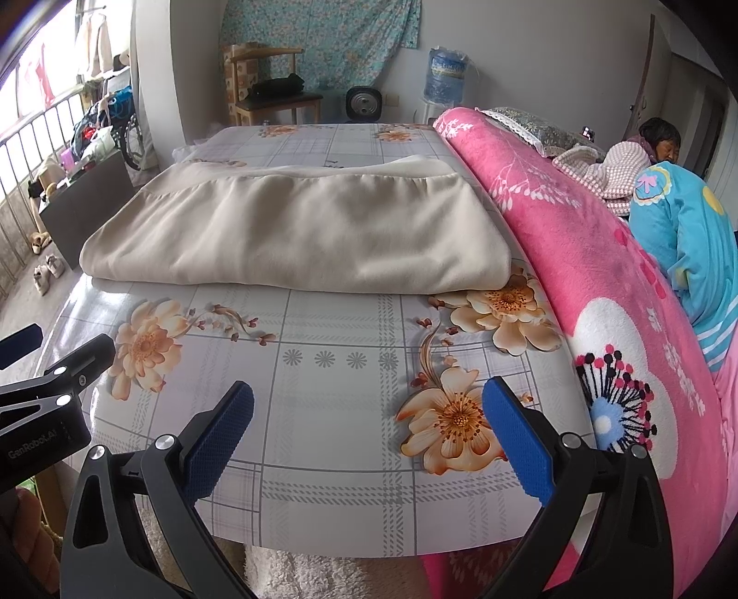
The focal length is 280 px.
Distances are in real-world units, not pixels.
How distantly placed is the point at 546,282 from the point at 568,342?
0.266 feet

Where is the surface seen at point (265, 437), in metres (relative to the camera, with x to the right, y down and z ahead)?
(-0.069, 0.091, 0.172)

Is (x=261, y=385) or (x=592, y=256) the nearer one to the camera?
(x=261, y=385)

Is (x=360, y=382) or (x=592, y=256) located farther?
(x=592, y=256)

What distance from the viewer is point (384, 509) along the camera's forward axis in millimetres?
147

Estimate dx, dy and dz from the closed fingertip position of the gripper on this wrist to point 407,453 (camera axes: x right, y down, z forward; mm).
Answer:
(27, 64, 43)

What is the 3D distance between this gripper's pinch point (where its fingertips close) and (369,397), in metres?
0.074

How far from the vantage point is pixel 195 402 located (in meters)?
0.180

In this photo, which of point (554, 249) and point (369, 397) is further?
point (554, 249)

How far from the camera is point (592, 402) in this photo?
0.179 m

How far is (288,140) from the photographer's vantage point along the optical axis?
51.6 cm

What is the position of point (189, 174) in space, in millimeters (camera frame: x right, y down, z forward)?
(-270, -200, 340)

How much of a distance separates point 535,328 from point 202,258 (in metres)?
0.309

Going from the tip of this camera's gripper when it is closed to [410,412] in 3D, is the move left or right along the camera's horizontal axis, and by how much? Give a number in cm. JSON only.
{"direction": "right", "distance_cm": 3.1}

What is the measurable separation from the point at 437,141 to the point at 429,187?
0.993 ft

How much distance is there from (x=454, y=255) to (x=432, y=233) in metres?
0.039

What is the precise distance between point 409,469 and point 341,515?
2.17 inches

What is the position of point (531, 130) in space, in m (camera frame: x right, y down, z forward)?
(0.425, -0.449, 0.535)

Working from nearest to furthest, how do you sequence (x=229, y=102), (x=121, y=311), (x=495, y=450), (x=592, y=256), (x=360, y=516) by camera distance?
(x=360, y=516)
(x=495, y=450)
(x=121, y=311)
(x=592, y=256)
(x=229, y=102)

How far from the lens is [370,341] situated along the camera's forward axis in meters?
0.227

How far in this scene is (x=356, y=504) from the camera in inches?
5.84

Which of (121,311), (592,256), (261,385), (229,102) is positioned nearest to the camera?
(261,385)

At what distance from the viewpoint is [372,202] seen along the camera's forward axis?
0.291 m

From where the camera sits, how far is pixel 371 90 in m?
1.432

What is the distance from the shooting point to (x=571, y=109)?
1400 millimetres

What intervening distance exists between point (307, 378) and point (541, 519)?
0.185 meters

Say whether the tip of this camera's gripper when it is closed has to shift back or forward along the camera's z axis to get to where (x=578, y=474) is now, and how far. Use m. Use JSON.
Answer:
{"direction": "back", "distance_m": 0.084}
